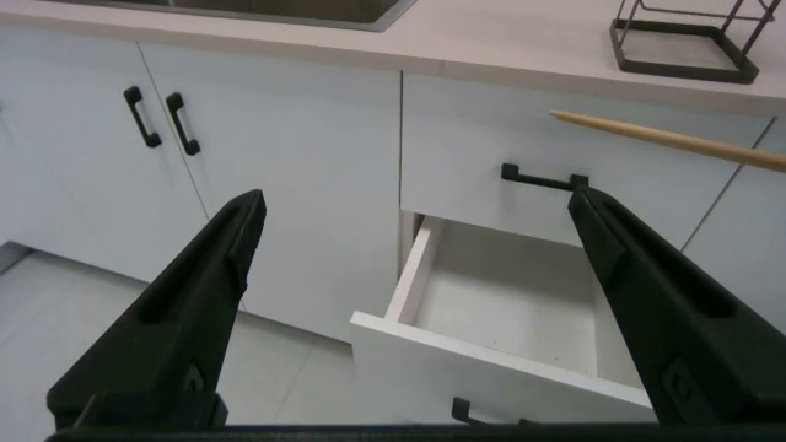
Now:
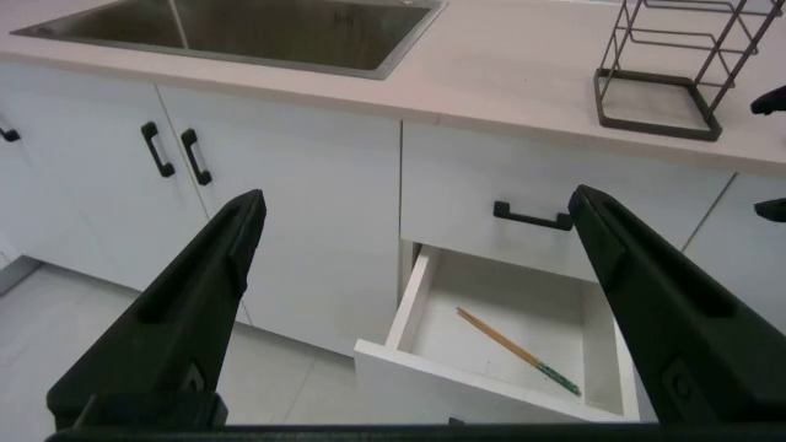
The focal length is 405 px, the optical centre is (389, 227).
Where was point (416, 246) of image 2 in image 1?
[418, 217]
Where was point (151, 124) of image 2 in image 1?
[135, 89]
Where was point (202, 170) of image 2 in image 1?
[189, 138]
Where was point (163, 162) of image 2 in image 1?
[149, 132]
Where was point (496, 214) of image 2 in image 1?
[504, 177]
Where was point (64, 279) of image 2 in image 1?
[53, 266]
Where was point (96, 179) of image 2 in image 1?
[80, 154]
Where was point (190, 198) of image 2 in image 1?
[178, 171]
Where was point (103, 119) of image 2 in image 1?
[85, 85]
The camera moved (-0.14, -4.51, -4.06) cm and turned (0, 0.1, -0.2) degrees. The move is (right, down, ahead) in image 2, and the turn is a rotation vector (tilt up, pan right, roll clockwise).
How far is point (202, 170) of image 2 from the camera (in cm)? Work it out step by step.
Match in image 1: (189, 138)
Lens distortion: small
Without the rotation = (189, 138) rotated by (0, -0.1, 0.2) degrees = (188, 137)
Disparity in y = 137 − 170 = -33 px
Pixels from centre = 137 − 227 = -90 px
Depth = (focal length × move down − pixels from centre × move ahead) ÷ disparity = (405 × (-4.51) − (-90) × (-4.06)) ÷ (-33) = (-1826.55 − 365.4) ÷ (-33) = -2191.95 ÷ (-33) = 66.4 cm
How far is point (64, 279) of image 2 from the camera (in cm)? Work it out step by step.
Match in image 1: (53, 266)
Lens distortion: small
Without the rotation = (53, 266) rotated by (0, -0.1, 0.2) degrees = (52, 265)
Disparity in y = 265 − 279 = -14 px
Pixels from centre = 265 − 227 = 38 px
Depth = (focal length × move down − pixels from centre × move ahead) ÷ disparity = (405 × (-4.51) − 38 × (-4.06)) ÷ (-14) = (-1826.55 − (-154.28)) ÷ (-14) = -1672.27 ÷ (-14) = 119.4 cm
